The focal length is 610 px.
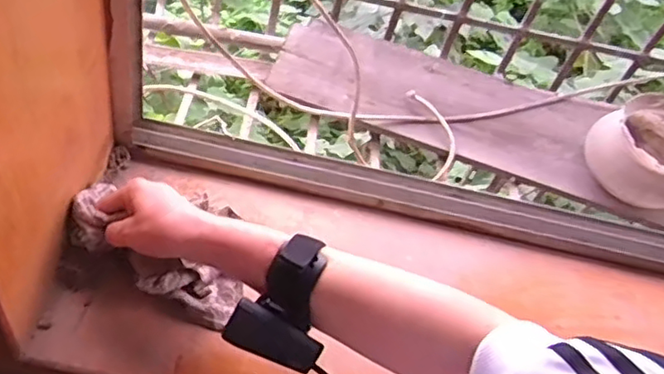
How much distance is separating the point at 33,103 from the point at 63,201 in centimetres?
11.7

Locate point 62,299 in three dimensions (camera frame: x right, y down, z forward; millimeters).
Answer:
(-229, 96, 492)

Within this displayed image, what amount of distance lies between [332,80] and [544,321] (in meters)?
0.514

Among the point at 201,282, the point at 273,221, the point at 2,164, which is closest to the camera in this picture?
the point at 2,164

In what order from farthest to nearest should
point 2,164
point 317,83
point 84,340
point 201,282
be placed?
point 317,83, point 201,282, point 84,340, point 2,164

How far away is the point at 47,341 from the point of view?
1.513 ft

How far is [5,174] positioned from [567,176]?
2.618 ft

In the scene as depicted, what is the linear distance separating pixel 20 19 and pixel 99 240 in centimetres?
21.1

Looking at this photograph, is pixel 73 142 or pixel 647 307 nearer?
pixel 73 142

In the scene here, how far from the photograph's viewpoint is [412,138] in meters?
0.937

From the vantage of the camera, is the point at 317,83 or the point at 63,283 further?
the point at 317,83

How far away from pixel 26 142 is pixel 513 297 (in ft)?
1.480

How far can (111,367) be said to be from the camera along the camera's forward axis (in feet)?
1.532

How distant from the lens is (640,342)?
0.616 m

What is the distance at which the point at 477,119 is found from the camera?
3.169 ft

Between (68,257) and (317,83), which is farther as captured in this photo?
(317,83)

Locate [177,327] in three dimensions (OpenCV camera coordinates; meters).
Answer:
(-0.129, 0.118, 0.498)

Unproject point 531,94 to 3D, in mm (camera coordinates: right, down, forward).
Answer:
(305, -142, 1025)

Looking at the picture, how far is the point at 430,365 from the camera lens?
1.351 feet

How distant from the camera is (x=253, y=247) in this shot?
1.425 ft

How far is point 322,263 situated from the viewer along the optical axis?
0.433 m

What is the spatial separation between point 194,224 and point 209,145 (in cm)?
19.2

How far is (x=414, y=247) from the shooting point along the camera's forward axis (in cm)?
61.0
